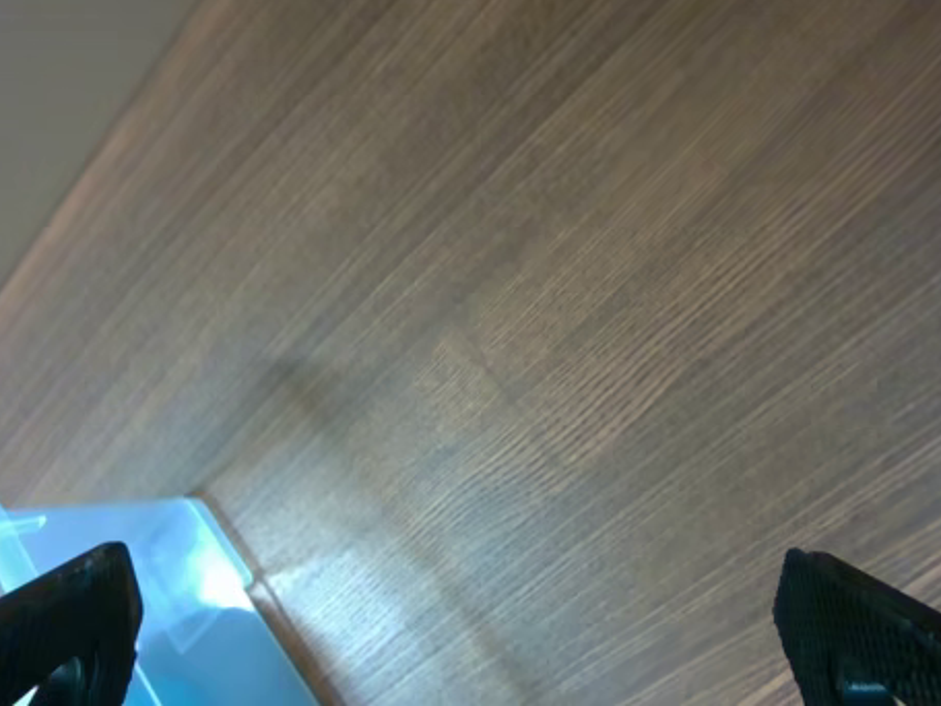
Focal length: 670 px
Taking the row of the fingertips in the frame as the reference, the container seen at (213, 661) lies below it.
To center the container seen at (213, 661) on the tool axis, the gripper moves 14 cm left and 22 cm down.
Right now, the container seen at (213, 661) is 31 cm from the gripper tips.
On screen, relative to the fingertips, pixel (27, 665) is lower.
